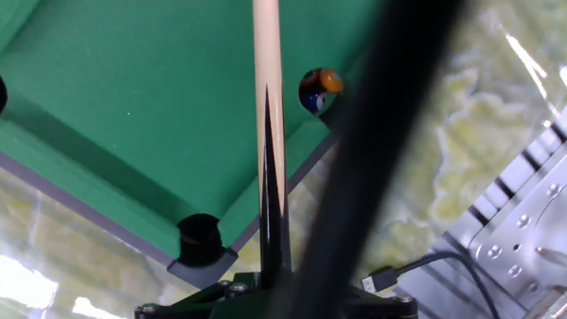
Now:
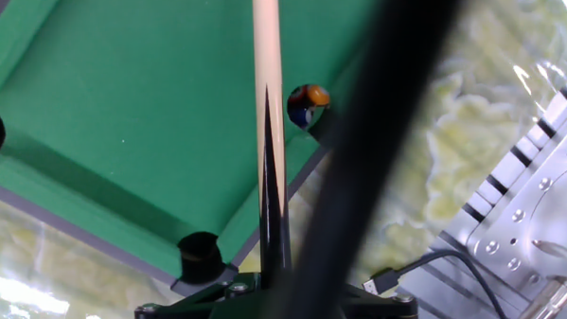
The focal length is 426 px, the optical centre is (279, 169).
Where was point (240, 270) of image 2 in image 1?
[240, 258]
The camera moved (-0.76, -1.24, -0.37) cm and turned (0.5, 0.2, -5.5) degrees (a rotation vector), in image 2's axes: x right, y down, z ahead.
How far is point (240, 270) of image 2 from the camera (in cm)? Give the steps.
Same point in image 1: (240, 258)
Lens distortion: small
Corrected for the turn = (240, 258) rotated by (-0.5, -0.2, 5.5) degrees = (230, 258)
Parallax in y = 258 - 270 = -12 px
Pixels from centre = 258 - 169 = 89 px
Depth = (focal length * move down - pixels from centre * move ahead) / parallax = (426 * (-1.24) - 89 * (-0.37)) / (-12) = (-528.24 - (-32.93)) / (-12) = -495.31 / (-12) = 41.3 cm
